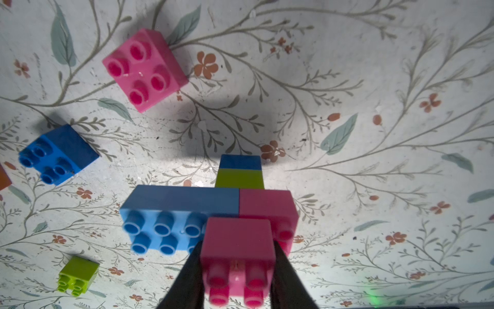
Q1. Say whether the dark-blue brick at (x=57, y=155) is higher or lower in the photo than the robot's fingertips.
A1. Higher.

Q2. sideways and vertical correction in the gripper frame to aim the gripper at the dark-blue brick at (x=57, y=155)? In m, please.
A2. 0.132 m left and 0.030 m up.

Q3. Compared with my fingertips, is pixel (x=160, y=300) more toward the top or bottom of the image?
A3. Bottom.

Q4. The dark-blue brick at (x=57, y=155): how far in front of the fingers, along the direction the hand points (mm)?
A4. 46 mm.

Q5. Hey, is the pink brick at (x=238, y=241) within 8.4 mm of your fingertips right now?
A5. No.

